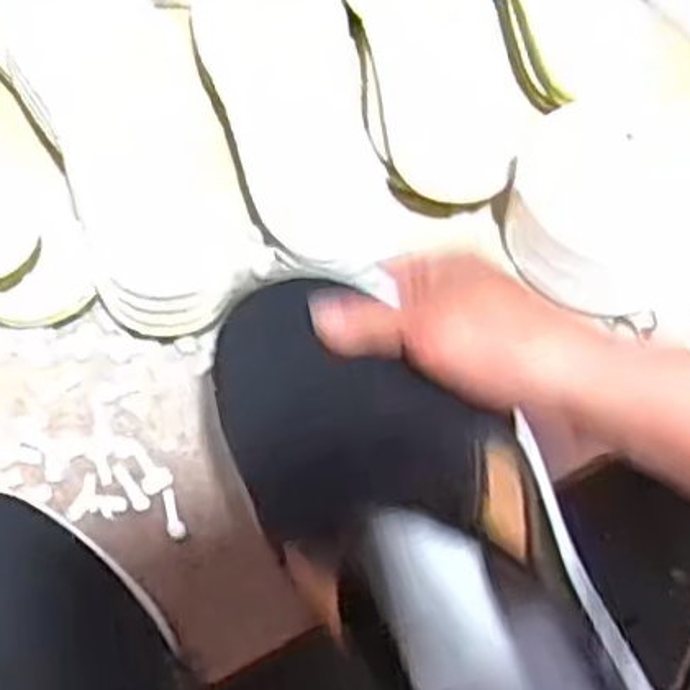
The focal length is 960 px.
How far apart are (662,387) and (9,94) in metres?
0.391

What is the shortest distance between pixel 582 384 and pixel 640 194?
247 millimetres

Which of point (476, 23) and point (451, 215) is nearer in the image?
point (451, 215)

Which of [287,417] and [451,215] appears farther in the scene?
[451,215]

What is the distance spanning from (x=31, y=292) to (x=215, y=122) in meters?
0.141

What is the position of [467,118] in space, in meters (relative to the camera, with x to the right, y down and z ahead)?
(0.069, -0.127, 0.553)

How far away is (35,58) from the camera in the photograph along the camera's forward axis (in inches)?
21.42

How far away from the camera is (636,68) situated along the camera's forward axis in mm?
577

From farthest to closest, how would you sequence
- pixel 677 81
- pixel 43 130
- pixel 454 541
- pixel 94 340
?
pixel 677 81 > pixel 43 130 > pixel 94 340 > pixel 454 541

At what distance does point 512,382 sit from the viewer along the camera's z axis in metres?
0.331

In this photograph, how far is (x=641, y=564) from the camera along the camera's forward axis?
24.43 inches

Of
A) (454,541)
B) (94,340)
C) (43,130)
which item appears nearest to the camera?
(454,541)

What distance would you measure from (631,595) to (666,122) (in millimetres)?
296

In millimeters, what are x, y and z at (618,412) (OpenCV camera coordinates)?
(91, 23, 321)

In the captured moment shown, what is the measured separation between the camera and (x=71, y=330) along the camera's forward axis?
1.570ft

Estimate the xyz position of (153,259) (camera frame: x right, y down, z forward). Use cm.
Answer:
(-10.0, -4.4, 50.2)

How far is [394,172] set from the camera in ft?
1.738

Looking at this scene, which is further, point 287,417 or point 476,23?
point 476,23

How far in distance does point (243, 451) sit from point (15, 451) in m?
0.148

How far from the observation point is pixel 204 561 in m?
0.418

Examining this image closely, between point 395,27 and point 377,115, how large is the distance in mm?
69

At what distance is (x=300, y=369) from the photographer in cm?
35.9

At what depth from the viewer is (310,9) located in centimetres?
58.9
